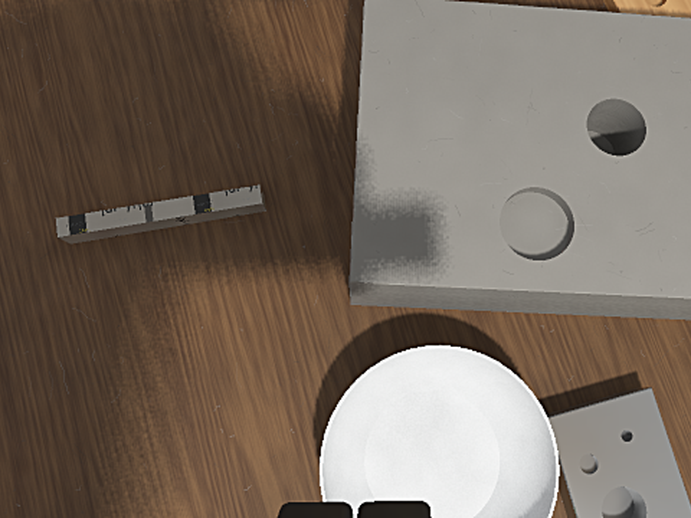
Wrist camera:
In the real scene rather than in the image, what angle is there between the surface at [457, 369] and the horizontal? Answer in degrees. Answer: 56
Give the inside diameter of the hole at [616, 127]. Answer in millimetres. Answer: 26
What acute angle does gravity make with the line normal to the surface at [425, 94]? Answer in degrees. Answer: 0
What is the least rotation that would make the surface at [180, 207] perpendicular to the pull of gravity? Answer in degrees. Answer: 1
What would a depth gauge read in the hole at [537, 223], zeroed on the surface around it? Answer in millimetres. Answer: 7
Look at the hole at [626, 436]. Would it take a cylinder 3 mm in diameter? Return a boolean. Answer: true
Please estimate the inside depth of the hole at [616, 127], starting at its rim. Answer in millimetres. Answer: 34
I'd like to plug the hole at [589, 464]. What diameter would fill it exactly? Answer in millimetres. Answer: 9
